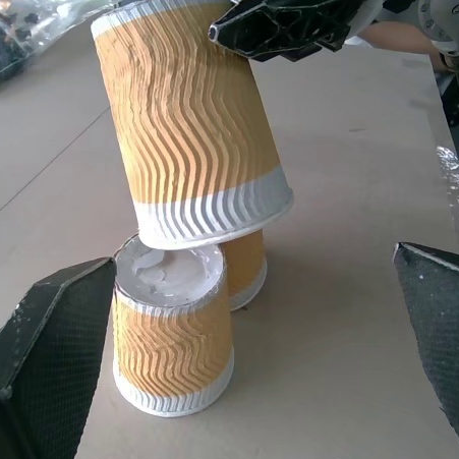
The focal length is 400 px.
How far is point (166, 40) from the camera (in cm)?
13.8
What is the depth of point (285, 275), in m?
0.29
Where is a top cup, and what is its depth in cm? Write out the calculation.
Location: (206, 175)
Opposite edges: (118, 136), (260, 103)
Apparent size = sqrt((260 - 118)^2 + (136 - 103)^2) = 146 px
True size ≈ 5.6 cm
Depth = focal length * true size / apparent size = 400 * 5.6 / 146 = 15.3 cm
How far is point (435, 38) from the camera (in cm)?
24.3
